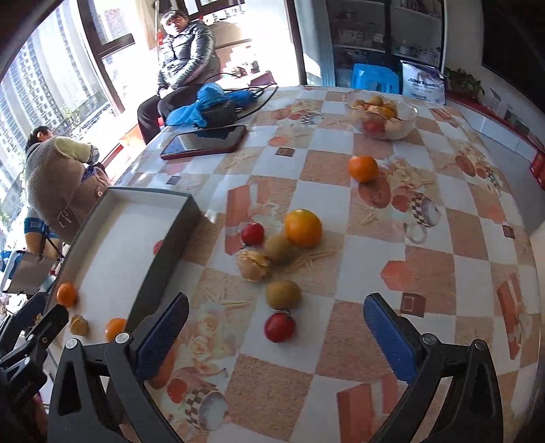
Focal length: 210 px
Query: If someone at the camera is told to take the rightmost of the two, which do they pick, the phone or the orange @ 301,223?
Result: the orange
Query: Seen from the camera, in which direction would pushing the phone sideways first bring it nearer to the orange @ 301,223: right or left?
Result: right
Query: Turn the image upside down: which of the phone or the red tomato @ 279,325 would now appear higher?
Result: the red tomato
Query: Scanning this photo from top to bottom, which of the red tomato @ 279,325 or the phone do you reach last?
Result: the red tomato
